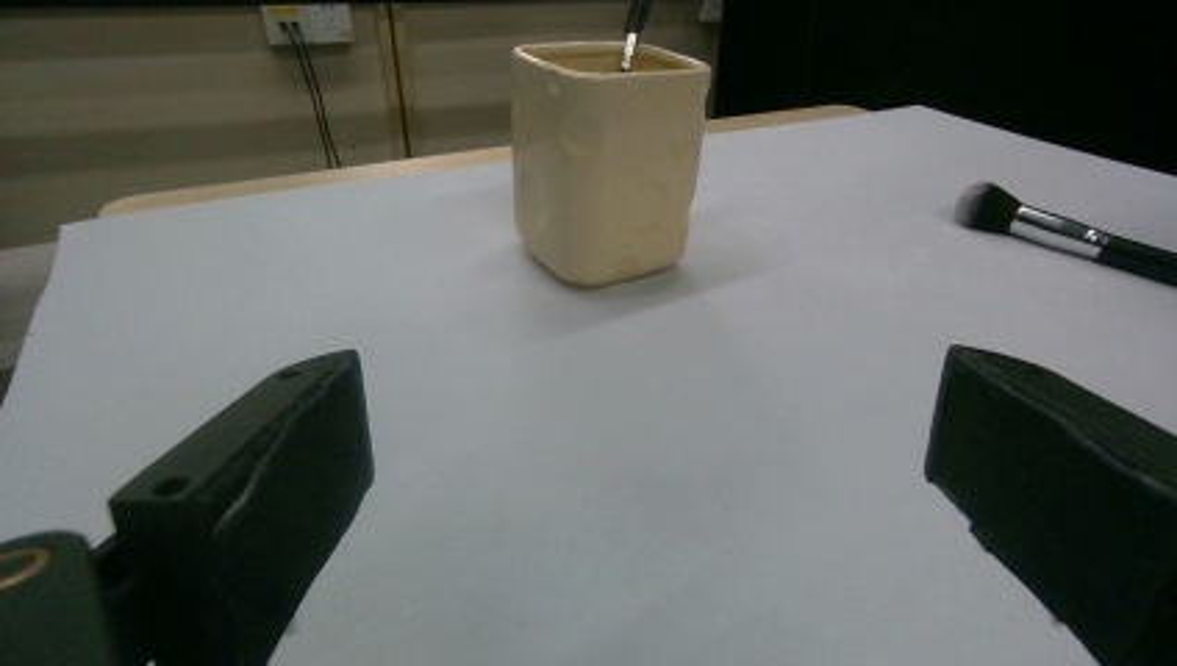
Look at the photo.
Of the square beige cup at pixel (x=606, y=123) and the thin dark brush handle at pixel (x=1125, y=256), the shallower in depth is the square beige cup.
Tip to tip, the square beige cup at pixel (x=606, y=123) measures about 0.134m.
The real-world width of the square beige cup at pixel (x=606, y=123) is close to 0.094m.
